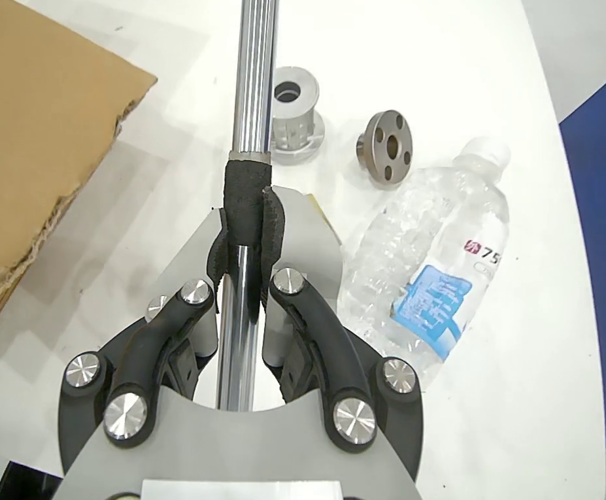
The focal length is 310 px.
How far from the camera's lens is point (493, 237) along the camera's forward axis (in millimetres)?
194

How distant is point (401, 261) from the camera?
209 millimetres

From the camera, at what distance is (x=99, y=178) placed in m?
0.277

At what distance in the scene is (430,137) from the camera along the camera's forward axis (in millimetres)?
274

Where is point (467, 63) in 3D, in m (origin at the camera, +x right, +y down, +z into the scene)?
(0.153, -0.172, 0.286)

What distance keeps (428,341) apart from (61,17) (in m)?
0.528

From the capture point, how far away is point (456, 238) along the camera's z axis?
0.656 feet

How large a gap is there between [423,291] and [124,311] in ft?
0.746

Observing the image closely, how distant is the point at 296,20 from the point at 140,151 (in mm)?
215

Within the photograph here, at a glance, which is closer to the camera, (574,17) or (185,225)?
(185,225)

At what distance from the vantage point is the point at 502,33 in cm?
29.1

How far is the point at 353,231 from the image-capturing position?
25.7 cm

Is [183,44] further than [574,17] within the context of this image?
No

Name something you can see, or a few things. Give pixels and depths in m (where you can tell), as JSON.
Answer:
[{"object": "clear water bottle", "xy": [431, 254]}, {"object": "ribbed metal bushing", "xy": [297, 117], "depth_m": 0.212}, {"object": "round flange", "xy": [386, 149], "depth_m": 0.241}, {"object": "long shiny steel rod", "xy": [257, 45]}]

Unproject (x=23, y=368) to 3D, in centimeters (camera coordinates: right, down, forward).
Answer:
(-23.8, 10.4, 24.4)

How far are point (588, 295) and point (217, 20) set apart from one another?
0.419m

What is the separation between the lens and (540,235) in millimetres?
256

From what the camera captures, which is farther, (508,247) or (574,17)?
(574,17)
